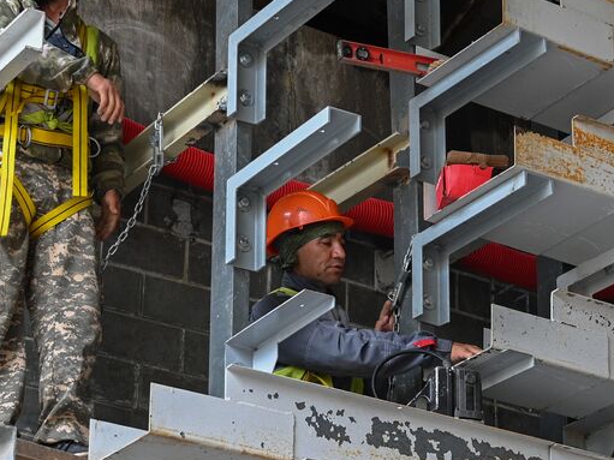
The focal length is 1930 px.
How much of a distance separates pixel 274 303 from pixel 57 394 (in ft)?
3.01

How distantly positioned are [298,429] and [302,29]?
360cm

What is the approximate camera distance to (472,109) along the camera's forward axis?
383 inches

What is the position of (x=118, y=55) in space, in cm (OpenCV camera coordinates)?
(-80, -73, 817)

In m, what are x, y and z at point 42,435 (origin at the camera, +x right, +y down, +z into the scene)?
(-0.98, 0.76, 7.08)

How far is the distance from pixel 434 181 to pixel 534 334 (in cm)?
83

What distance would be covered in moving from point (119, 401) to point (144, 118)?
1.33m

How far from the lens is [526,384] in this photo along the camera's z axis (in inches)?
264

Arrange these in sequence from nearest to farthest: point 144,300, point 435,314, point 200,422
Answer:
point 200,422, point 435,314, point 144,300

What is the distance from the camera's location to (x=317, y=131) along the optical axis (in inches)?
245

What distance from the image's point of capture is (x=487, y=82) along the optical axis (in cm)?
706

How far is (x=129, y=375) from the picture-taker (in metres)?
7.94

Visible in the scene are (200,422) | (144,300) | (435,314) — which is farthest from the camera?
(144,300)

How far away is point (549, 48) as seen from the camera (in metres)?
6.94

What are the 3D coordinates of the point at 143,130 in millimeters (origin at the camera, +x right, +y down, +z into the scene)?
(-668, -407, 7910)

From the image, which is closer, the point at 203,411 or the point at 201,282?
the point at 203,411

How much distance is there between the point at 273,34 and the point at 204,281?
6.09ft

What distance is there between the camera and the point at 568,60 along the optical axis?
7042 mm

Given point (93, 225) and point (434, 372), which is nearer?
point (434, 372)

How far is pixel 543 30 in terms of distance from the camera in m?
6.89

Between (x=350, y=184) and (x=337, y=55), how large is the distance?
1.23 metres

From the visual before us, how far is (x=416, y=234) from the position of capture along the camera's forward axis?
6.99 metres
